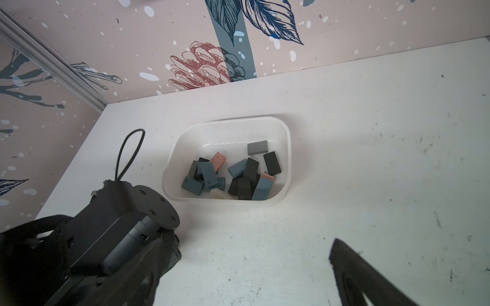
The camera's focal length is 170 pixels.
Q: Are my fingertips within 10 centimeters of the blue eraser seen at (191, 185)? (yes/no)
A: no
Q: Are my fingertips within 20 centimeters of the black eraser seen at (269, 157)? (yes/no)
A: no
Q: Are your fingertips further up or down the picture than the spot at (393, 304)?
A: up
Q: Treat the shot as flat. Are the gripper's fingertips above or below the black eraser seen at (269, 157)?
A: below
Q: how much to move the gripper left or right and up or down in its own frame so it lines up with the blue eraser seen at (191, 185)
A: left by 11.8 centimeters; down by 13.7 centimeters
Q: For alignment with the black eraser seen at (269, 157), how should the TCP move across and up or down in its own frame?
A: right by 4.8 centimeters; down by 8.5 centimeters
